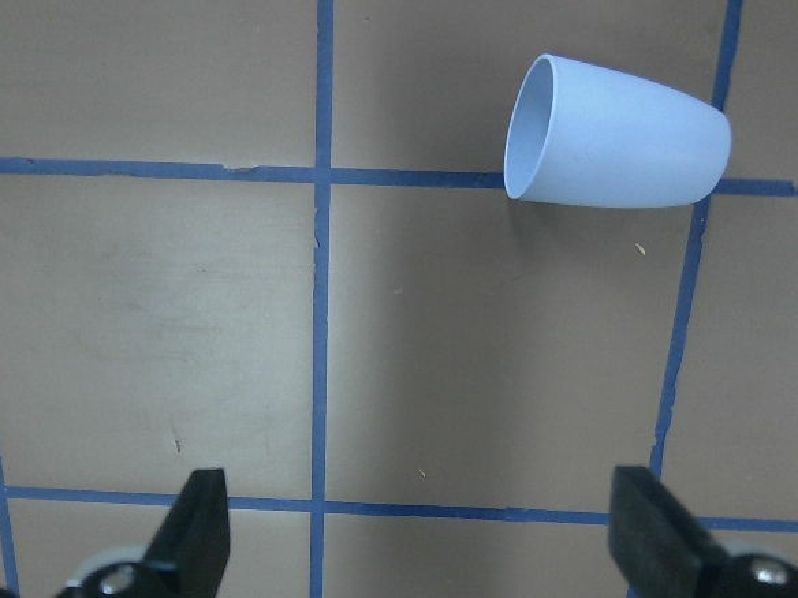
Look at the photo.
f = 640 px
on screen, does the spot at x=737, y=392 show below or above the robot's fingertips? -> above
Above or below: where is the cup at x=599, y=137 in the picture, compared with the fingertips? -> above
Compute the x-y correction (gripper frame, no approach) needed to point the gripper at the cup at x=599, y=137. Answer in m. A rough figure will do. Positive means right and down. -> (+0.10, -0.10)
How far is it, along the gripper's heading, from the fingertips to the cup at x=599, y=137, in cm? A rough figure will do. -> 19
